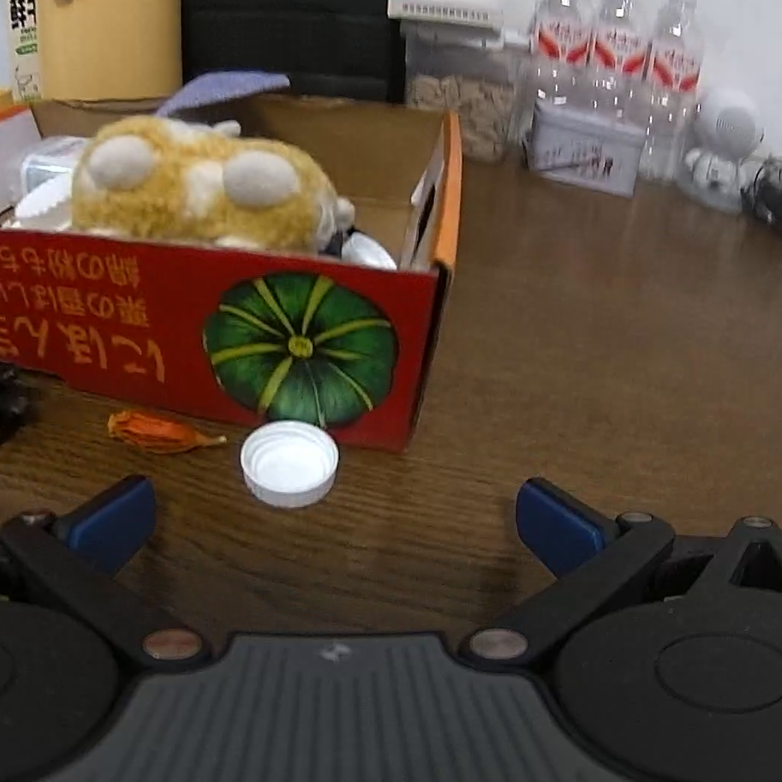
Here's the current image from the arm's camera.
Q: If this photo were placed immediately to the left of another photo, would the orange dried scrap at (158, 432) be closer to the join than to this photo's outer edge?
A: no
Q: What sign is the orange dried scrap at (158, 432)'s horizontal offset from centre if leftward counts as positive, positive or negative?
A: positive
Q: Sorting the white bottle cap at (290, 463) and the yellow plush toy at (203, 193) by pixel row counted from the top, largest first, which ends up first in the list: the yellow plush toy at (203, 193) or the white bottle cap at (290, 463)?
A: the white bottle cap
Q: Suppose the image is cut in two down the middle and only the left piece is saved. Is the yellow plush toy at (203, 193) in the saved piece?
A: yes
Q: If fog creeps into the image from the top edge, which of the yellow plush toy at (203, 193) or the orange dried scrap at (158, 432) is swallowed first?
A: the yellow plush toy
